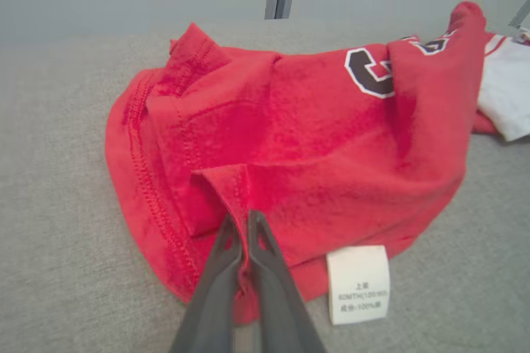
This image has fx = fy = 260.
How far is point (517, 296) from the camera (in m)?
0.125
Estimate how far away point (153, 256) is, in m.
0.110
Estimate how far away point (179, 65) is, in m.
0.164
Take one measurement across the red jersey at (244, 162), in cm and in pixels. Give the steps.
Real span ≈ 18.1 cm
Endpoints: (110, 173), (468, 144)
Span in the image = √((468 - 110)² + (173 - 144)²) = 359 px
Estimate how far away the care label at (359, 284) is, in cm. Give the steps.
Real span ≈ 3.2 cm
Endpoints: (357, 246), (361, 322)
Span in the image = √((361 - 357)² + (322 - 246)²) = 76 px
Distance = focal length × real span / span in the image = 260 × 3.2 / 76 = 10.9 cm
